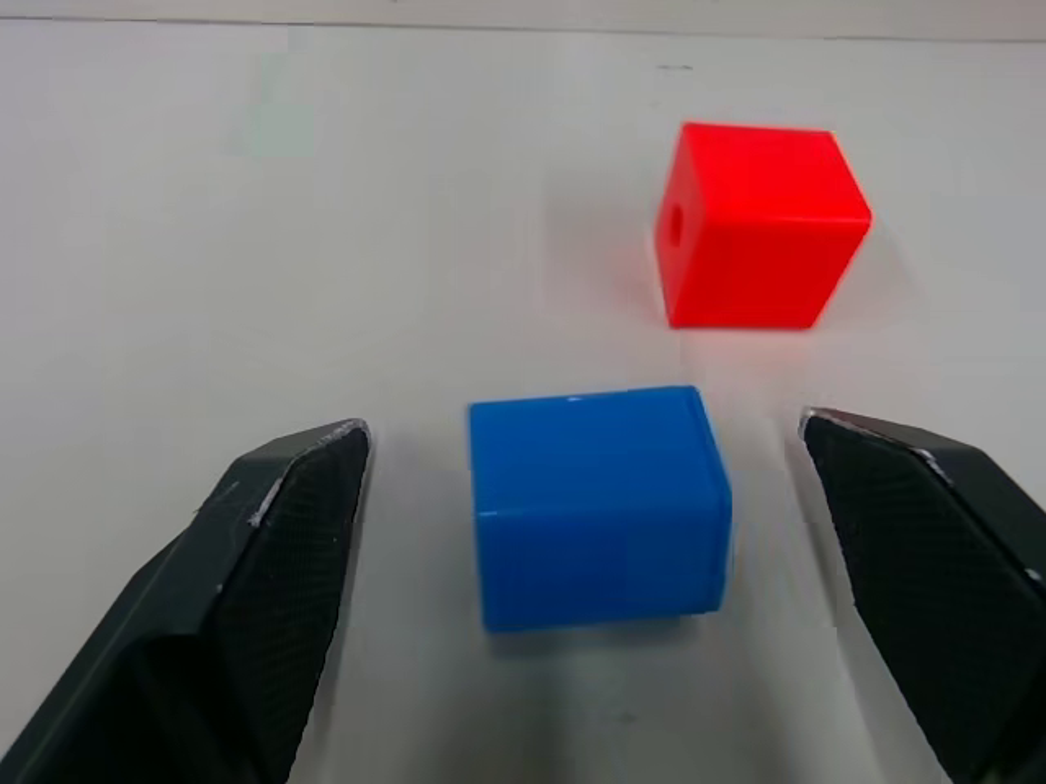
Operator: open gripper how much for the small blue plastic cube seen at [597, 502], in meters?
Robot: The span of the small blue plastic cube seen at [597, 502] from edge to edge is 0.032 m.
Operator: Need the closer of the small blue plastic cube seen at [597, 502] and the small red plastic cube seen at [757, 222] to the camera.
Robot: When the small blue plastic cube seen at [597, 502] and the small red plastic cube seen at [757, 222] are compared by distance to the camera, the closer is the small blue plastic cube.
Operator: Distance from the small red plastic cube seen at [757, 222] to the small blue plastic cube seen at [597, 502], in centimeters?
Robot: Taking depth into account, the small blue plastic cube seen at [597, 502] and the small red plastic cube seen at [757, 222] are 6.1 cm apart.
